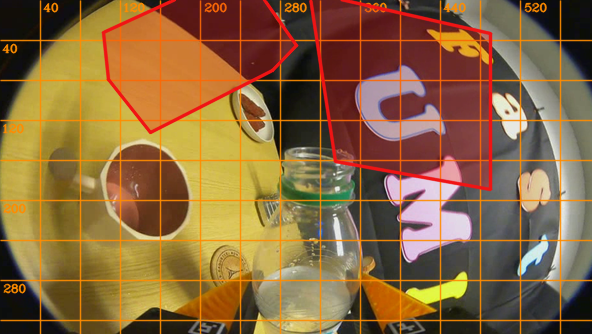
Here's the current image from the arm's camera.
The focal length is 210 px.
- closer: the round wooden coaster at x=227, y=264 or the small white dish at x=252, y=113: the round wooden coaster
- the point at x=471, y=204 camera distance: 567 millimetres
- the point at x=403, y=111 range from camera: 668 millimetres
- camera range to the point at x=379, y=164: 670 millimetres
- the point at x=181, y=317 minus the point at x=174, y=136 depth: -252 millimetres
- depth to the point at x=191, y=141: 355 millimetres
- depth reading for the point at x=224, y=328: 60 millimetres
